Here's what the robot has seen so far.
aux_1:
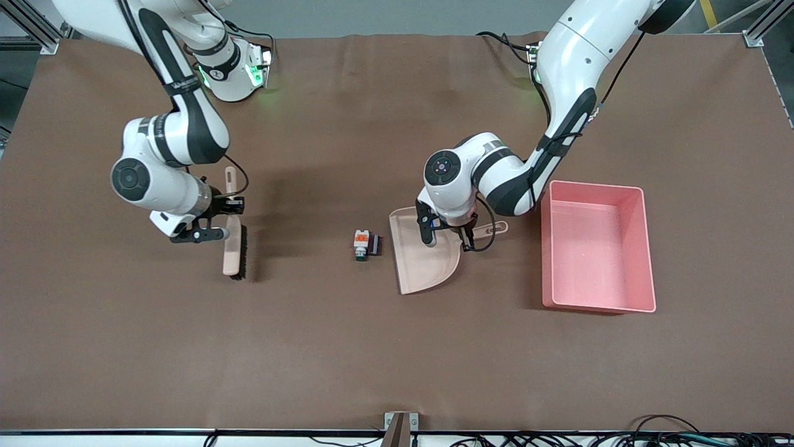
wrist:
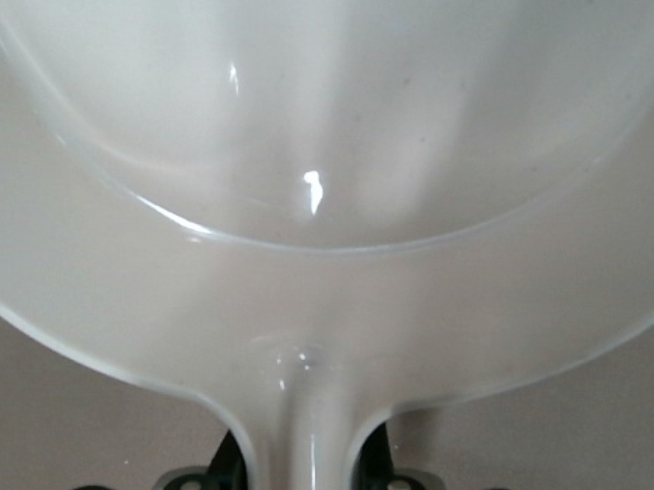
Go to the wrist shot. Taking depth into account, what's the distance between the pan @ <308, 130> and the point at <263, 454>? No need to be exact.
about 4 in
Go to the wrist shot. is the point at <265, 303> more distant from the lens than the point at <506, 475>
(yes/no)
no
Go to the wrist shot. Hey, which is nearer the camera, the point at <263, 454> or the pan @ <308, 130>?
the point at <263, 454>
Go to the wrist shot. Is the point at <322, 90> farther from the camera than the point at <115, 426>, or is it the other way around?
the point at <115, 426>
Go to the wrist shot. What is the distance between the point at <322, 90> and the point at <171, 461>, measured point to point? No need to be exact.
about 6 in
